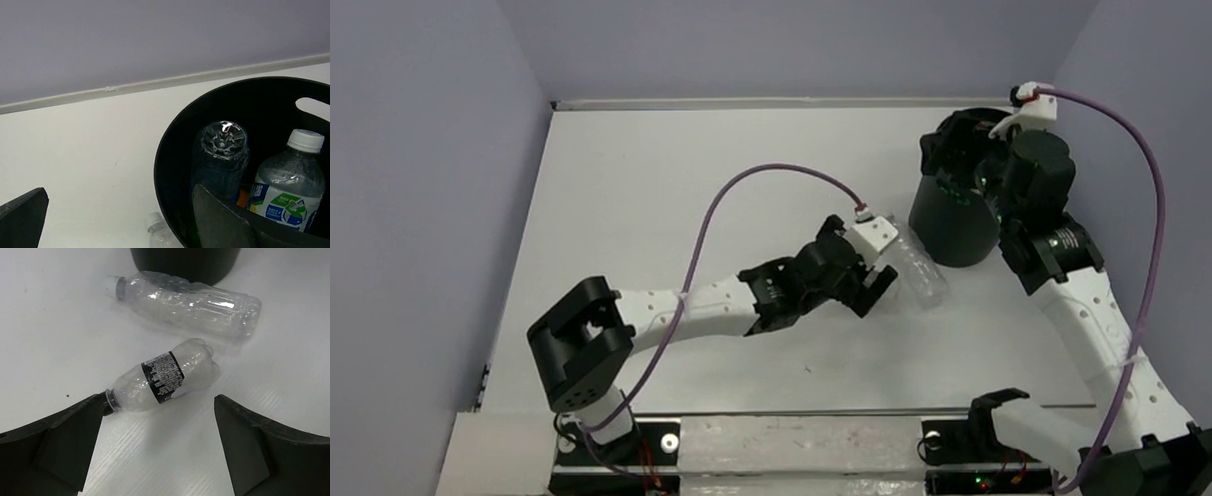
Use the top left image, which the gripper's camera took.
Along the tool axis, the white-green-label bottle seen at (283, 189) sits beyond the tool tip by 6.3 centimetres.
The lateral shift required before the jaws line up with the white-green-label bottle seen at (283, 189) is 16.6 centimetres right.
